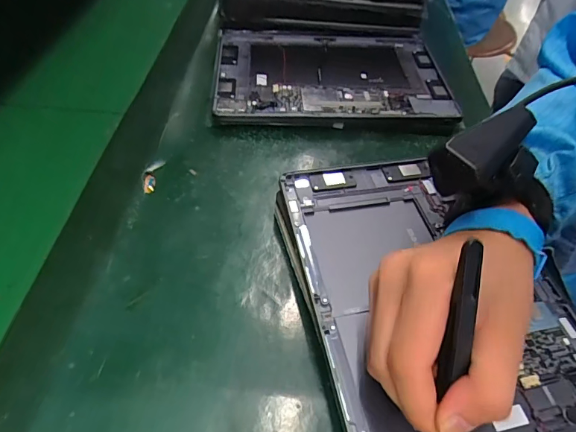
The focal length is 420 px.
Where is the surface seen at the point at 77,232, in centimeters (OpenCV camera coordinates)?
(-16.1, 1.2, 32.5)

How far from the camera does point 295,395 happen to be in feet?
0.843

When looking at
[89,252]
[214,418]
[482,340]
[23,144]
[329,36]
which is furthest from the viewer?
[329,36]

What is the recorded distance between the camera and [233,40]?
0.504m

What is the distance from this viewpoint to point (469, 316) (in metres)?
0.181

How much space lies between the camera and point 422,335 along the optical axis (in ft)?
0.587

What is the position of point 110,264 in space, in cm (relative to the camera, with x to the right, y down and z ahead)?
(-13.0, 3.5, 30.8)

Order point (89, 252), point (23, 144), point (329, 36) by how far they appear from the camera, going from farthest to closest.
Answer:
1. point (329, 36)
2. point (23, 144)
3. point (89, 252)

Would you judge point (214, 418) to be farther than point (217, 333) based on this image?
No

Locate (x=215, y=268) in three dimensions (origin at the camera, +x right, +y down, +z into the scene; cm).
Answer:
(-5.4, 3.9, 31.4)

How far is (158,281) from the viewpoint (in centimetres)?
30.2

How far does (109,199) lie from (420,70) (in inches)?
14.66

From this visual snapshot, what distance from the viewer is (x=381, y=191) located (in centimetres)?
34.0

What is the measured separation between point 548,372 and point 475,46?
110.5cm

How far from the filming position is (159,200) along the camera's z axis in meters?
0.351

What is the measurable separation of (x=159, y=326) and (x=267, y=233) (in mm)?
107

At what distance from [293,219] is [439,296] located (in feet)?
0.500

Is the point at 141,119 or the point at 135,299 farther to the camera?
the point at 141,119

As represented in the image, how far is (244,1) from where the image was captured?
0.502m

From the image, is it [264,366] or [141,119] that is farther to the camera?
[141,119]

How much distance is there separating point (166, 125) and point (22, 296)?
0.202 m

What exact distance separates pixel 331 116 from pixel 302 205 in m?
0.135

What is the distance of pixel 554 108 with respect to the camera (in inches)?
11.40
